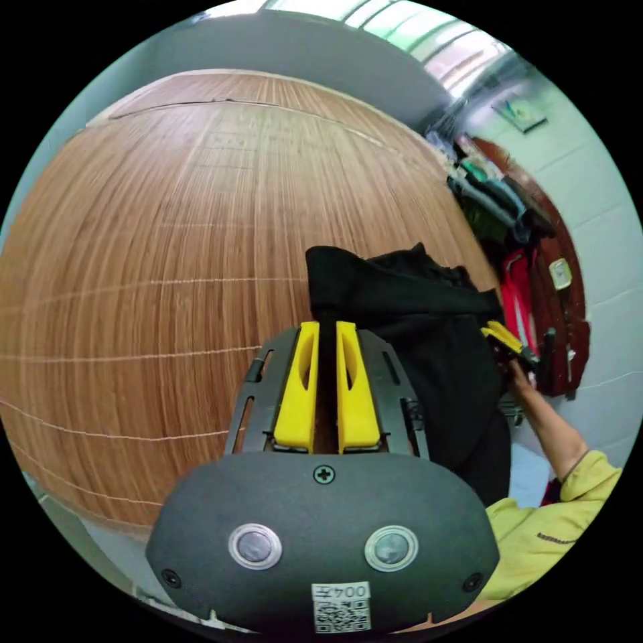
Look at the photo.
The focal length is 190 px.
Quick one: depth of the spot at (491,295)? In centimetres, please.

46.5

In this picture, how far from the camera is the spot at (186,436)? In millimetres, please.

138

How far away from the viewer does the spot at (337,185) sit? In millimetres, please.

299

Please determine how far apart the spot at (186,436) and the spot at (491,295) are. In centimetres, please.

78.1

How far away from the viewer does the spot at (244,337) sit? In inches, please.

7.3

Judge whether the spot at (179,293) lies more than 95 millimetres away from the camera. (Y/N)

Y

